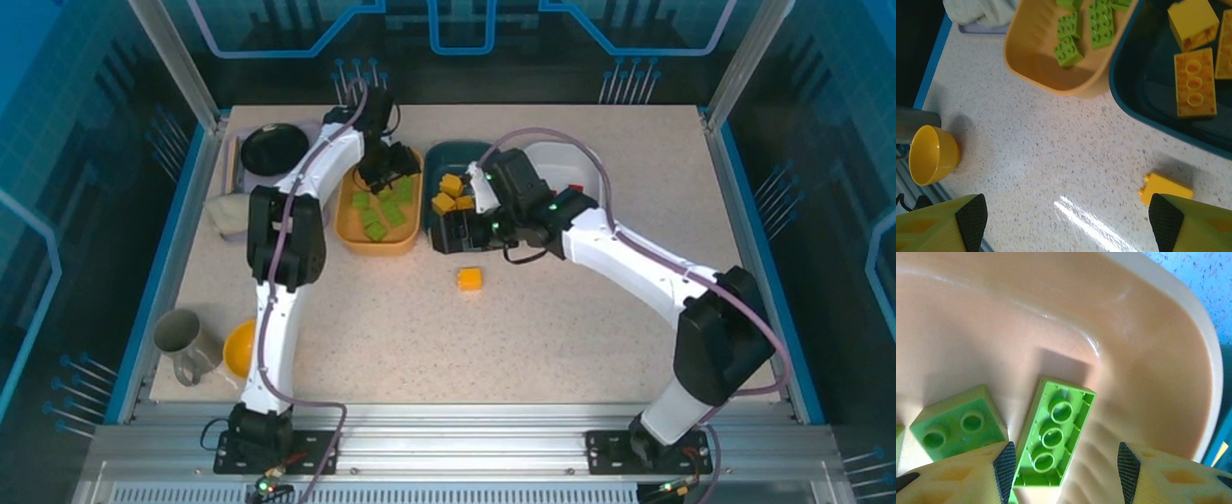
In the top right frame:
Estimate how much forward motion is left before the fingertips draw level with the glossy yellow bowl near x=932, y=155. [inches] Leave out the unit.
11.2
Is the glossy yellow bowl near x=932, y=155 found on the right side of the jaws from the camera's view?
no
